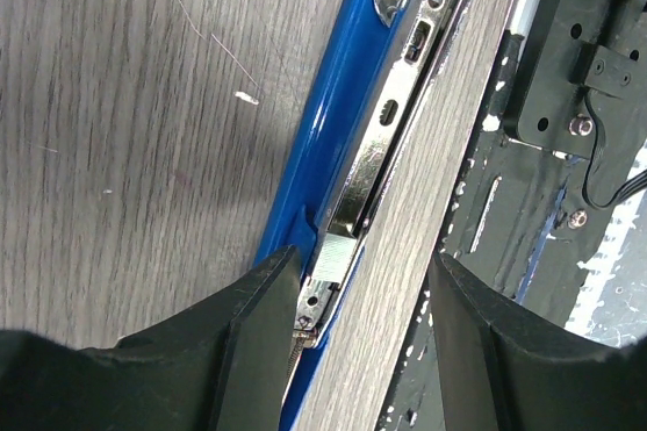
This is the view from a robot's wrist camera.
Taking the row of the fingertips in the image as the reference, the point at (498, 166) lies above it.
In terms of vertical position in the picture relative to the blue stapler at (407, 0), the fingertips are further down.
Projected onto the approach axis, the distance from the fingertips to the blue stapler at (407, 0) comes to 6.1 centimetres.
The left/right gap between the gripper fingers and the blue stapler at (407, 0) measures 1.4 centimetres right.
